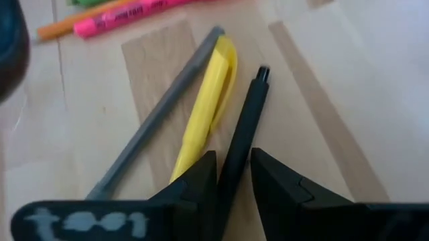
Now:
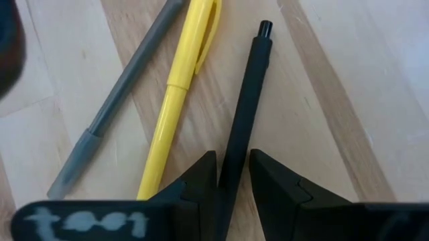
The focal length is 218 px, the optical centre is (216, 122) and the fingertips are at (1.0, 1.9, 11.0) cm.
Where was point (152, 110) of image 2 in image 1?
[165, 166]
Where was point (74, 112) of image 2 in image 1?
[88, 164]
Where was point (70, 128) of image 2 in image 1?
[81, 180]
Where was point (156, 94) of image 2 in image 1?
[170, 150]
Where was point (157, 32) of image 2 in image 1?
[176, 89]
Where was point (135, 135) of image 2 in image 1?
[146, 187]
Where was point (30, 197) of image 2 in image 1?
out of view
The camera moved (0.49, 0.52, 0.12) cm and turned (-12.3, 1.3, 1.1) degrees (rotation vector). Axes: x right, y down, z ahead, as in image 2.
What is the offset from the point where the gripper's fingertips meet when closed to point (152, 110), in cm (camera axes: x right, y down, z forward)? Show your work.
In image 1: (165, 166)
Lens distortion: small
Corrected for the turn = (165, 166) rotated by (12.3, -1.3, -1.1) degrees = (161, 120)
Disparity in y = 120 - 110 = 10 px
Pixels from centre = 120 - 122 = -2 px
Depth = (focal length · move down - pixels from centre · move ahead) / disparity = (218 · 0.52 - (-2) · 0.12) / 10 = (113.36 - (-0.24)) / 10 = 113.6 / 10 = 11.4 cm
Right of the camera = (x - centre x) · depth / focal length = (152 - 216) · 11.4 / 218 = -3.3 cm
Down from the camera = (y - centre y) · depth / focal length = (110 - 122) · 11.4 / 218 = -0.6 cm
Offset = (right, down, depth) - fingertips = (-3.3, -0.6, 11.4) - (1.0, 1.9, 11.0) = (-4.3, -2.5, 0.4) cm
Between the fingers? no
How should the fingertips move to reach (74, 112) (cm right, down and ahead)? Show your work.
In image 1: (88, 164)
Lens distortion: small
Corrected for the turn = (88, 164) rotated by (12.3, -1.3, -1.1) degrees = (84, 119)
Disparity in x = 84 - 74 = 10 px
Pixels from centre = 84 - 216 = -132 px
Depth = (focal length · move right - pixels from centre · move ahead) / disparity = (218 · 0.49 - (-132) · 0.12) / 10 = (106.82 - (-15.84)) / 10 = 122.66 / 10 = 12.3 cm
Right of the camera = (x - centre x) · depth / focal length = (74 - 216) · 12.3 / 218 = -8.0 cm
Down from the camera = (y - centre y) · depth / focal length = (112 - 122) · 12.3 / 218 = -0.6 cm
Offset = (right, down, depth) - fingertips = (-8.0, -0.6, 12.3) - (1.0, 1.9, 11.0) = (-9.0, -2.5, 1.3) cm
Between the fingers? no
